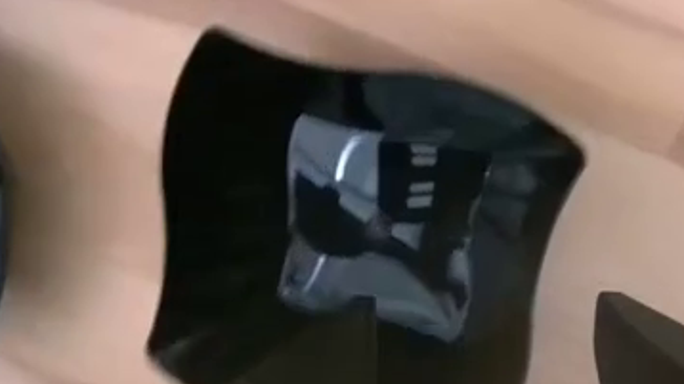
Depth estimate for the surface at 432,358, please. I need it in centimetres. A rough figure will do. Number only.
15

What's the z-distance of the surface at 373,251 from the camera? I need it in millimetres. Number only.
154

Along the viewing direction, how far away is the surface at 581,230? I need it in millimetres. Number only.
150

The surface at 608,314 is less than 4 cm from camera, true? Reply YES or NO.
NO

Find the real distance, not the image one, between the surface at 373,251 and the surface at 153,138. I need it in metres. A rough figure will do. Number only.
0.07

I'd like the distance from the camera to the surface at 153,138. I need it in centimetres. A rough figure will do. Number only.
19

